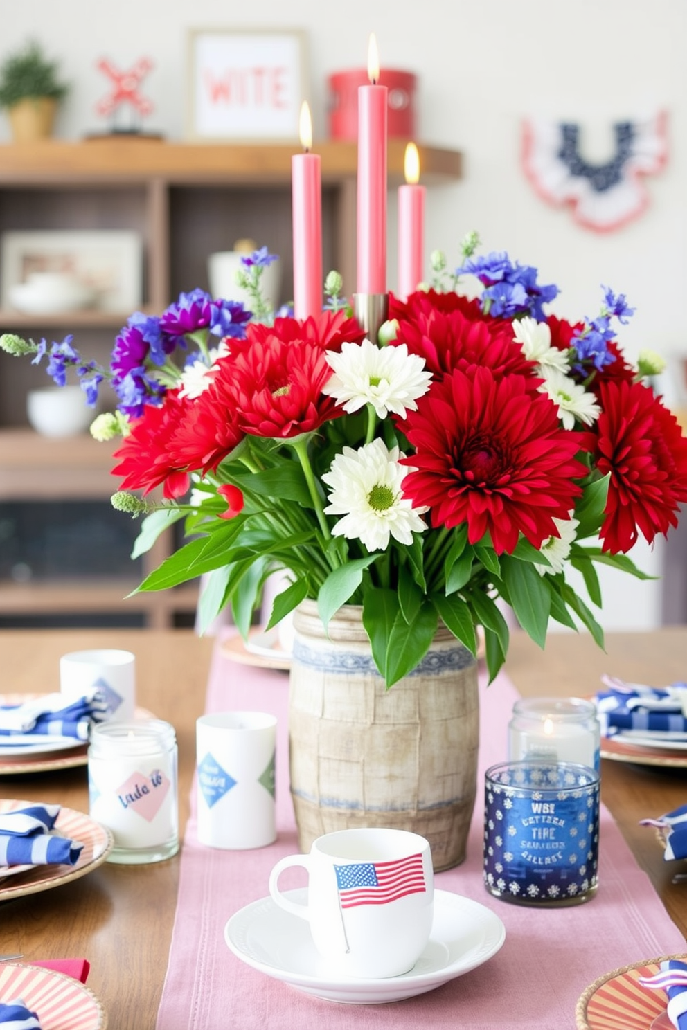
Distance (the woven ceramic vase at pixel x=381, y=736, the blue glass votive holder at pixel x=541, y=833):
118 millimetres.
the glass candle jar at pixel x=135, y=788 depth estimate:
1236 millimetres.
the white ceramic cup at pixel x=365, y=900 camera depth:
1027 millimetres.
dist pixel x=444, y=798 to the glass candle jar at pixel x=135, y=788:
206 millimetres.
the blue glass votive holder camera depth:
1151 millimetres.
camera depth of the pink taper candle at pixel x=372, y=179:
1172 millimetres.
the white saucer observed depth:
1044 millimetres.
